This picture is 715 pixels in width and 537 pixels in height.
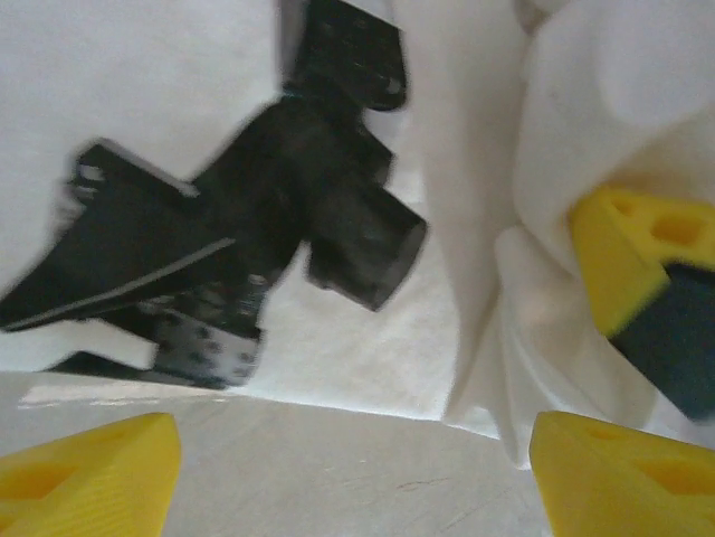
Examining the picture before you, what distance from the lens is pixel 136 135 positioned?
12.8cm

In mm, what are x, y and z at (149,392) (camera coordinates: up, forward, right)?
(-40, 144, -67)

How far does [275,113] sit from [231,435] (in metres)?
0.113

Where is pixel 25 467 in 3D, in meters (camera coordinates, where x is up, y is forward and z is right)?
(-0.032, 0.070, -0.052)

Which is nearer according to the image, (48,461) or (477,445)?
(48,461)

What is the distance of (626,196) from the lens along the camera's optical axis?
117 mm

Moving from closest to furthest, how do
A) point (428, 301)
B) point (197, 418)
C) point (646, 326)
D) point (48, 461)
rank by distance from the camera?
point (48, 461) → point (646, 326) → point (197, 418) → point (428, 301)

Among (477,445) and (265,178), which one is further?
(477,445)

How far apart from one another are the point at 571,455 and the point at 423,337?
111 millimetres

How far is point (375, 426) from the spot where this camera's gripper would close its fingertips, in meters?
0.102

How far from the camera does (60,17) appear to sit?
0.114m

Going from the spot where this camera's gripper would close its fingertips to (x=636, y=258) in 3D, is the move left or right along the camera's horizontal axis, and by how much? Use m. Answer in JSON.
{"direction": "right", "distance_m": 0.065}

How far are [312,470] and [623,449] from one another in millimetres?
134

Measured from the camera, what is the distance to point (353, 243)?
13.6cm

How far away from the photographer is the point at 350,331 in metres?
0.173

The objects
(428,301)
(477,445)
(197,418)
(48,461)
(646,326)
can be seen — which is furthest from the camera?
(477,445)

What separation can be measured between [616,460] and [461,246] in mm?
115

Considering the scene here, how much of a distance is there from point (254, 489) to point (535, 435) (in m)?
0.119

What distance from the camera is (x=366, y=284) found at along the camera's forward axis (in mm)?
142

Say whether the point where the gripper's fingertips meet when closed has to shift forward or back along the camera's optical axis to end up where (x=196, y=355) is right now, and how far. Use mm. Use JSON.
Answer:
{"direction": "forward", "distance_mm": 28}

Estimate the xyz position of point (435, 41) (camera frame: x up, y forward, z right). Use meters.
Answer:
(0.076, 0.146, 0.028)

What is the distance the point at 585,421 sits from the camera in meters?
0.083

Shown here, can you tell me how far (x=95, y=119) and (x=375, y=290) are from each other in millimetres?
96

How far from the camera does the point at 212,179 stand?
0.366ft

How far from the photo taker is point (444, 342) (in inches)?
7.62

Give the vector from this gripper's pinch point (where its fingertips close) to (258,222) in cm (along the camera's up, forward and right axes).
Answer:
(4.8, 2.5, -2.6)

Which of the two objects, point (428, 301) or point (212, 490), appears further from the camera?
point (428, 301)
